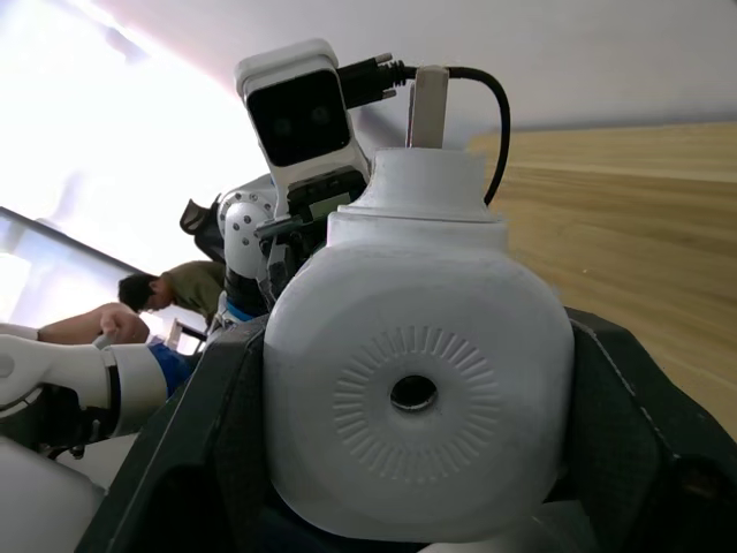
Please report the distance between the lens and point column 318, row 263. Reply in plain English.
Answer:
It's 0.081m away.
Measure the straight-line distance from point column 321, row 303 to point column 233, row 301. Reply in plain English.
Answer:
roughly 0.293m
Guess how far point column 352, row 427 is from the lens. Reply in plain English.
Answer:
Approximately 0.079m.
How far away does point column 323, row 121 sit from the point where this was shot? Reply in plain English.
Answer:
Around 0.206m.
